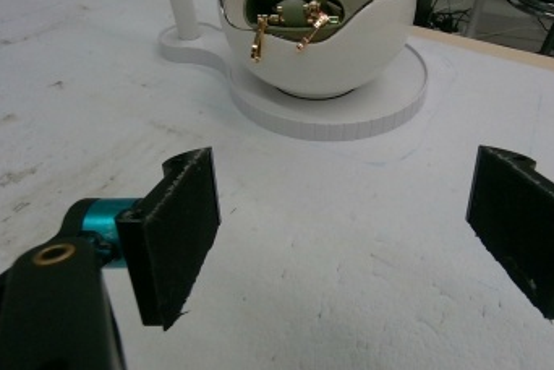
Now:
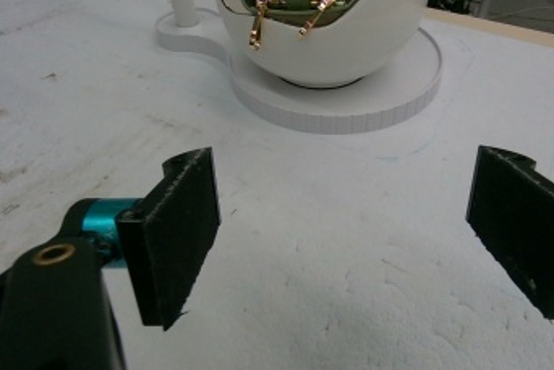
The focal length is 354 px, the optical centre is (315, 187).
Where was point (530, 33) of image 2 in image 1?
[510, 51]
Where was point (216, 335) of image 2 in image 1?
[217, 321]
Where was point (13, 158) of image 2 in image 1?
[23, 159]
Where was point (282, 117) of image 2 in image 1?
[279, 125]
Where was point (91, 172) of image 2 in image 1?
[98, 174]
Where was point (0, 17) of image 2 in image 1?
[7, 27]
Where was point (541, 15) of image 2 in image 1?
[527, 35]
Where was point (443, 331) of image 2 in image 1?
[425, 318]
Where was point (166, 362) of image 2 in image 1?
[170, 345]
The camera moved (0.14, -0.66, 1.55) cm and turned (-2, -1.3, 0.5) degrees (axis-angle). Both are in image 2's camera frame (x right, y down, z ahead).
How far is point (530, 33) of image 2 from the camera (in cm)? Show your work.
Match in image 1: (510, 51)
Lens distortion: small
With the camera's turn undone = (510, 51) rotated by (2, 1.3, -0.5) degrees = (522, 33)
Parallax in x = 522 - 530 = -8 px, too small to triangulate
Depth by eye: about 34.8 cm
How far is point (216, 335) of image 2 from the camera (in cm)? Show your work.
Match in image 1: (217, 321)
Lens distortion: small
With the camera's turn undone = (217, 321) rotated by (2, 1.3, -0.5) degrees = (228, 307)
Parallax in y = 307 - 335 = -28 px
Pixels from centre = 307 - 187 = 120 px
Depth = (focal length * move down - pixels from centre * move ahead) / parallax = (354 * (-0.66) - 120 * 1.55) / (-28) = (-233.64 - 186) / (-28) = -419.64 / (-28) = 15.0 cm
